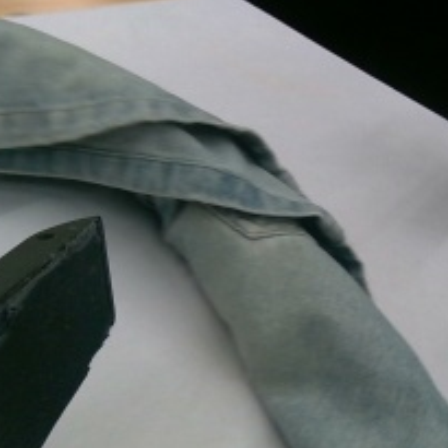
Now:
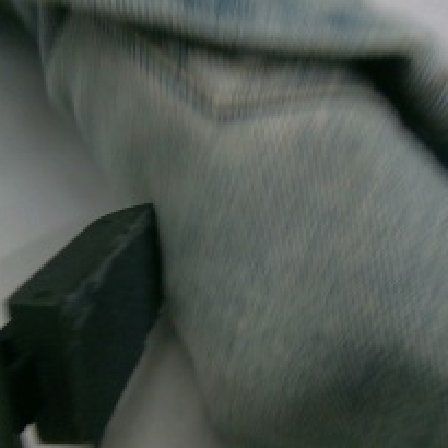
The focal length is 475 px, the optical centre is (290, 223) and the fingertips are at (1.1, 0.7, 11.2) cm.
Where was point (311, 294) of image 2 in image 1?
[287, 301]
